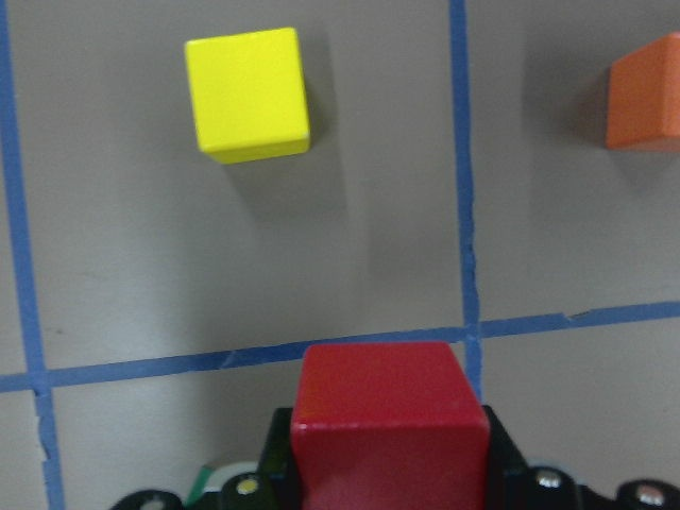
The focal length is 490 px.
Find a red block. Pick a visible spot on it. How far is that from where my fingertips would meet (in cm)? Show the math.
Where the fingertips would meet: at (381, 433), depth ≈ 16.0 cm
Red block: at (390, 429), depth ≈ 12.1 cm
Ahead = object depth - fingertip depth = 12.1 - 16.0 = -3.9 cm
Right of the fingertips ≈ -0.1 cm
Down from the fingertips ≈ -1.5 cm
Distance = sqrt(ahead^2 + right^2 + down^2) = sqrt((-3.9)^2 + (-0.1)^2 + (-1.5)^2) = 4.2 cm
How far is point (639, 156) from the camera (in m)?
0.281
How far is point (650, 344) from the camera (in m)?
0.290
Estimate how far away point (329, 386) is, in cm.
13.9
